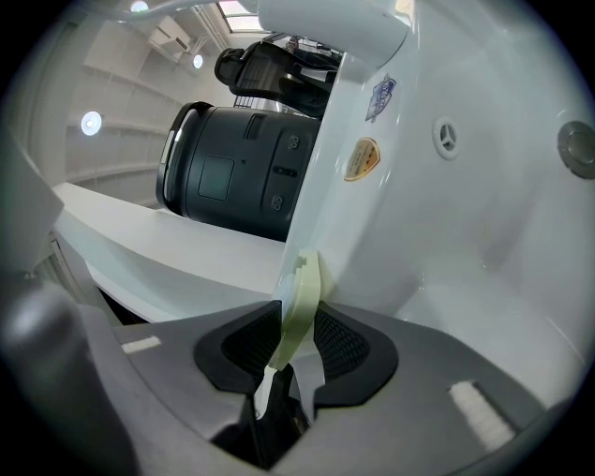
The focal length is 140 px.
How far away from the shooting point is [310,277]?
0.336 feet

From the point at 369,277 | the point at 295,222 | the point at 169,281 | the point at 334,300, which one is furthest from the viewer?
the point at 169,281

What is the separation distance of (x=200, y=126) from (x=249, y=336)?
700 mm

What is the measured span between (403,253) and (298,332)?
0.310 ft

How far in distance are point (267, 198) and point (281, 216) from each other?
8.4cm

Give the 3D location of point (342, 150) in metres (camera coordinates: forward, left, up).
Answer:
(0.122, -0.044, 0.086)

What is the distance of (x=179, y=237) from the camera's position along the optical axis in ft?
1.069

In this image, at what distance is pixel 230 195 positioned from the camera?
47.2 cm

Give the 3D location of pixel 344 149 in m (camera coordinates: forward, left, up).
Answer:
(0.119, -0.045, 0.085)

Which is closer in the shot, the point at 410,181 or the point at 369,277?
the point at 410,181

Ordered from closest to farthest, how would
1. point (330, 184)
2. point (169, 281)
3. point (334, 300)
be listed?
point (334, 300) < point (330, 184) < point (169, 281)

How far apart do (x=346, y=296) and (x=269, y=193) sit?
1.487 ft

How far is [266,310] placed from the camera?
0.281 ft

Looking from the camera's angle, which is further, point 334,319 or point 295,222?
point 295,222

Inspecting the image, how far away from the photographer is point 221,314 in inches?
2.79

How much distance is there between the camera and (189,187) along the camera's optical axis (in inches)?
17.71

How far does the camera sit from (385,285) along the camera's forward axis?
0.291 feet

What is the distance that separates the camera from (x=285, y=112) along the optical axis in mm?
456

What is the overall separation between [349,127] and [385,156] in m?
0.071

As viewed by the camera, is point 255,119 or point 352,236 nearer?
point 352,236

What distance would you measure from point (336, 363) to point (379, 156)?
0.434ft

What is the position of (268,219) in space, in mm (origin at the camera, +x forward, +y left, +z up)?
(507, 106, 67)

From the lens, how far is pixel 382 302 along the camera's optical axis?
95 mm
